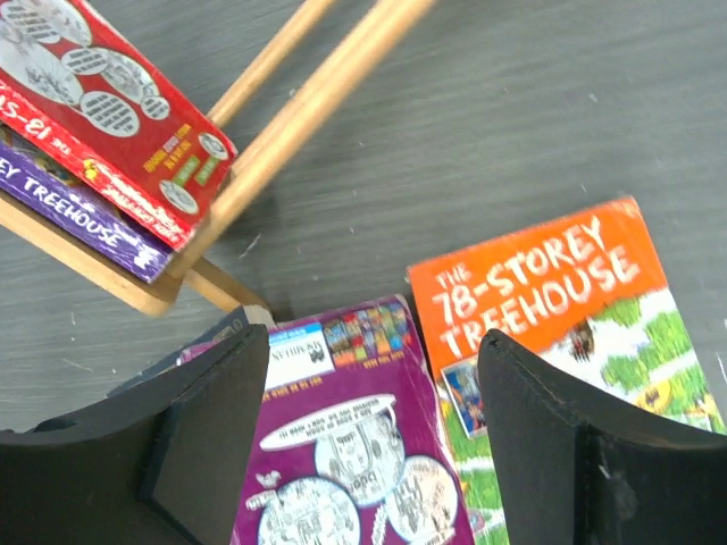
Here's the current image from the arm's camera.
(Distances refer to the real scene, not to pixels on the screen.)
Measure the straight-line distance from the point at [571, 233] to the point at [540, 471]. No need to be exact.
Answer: 8 in
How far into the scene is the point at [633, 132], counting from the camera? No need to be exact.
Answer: 11 in
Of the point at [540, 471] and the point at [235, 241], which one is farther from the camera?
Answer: the point at [235, 241]
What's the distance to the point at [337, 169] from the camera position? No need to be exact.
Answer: 14 in
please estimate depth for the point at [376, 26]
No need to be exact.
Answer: 10 in
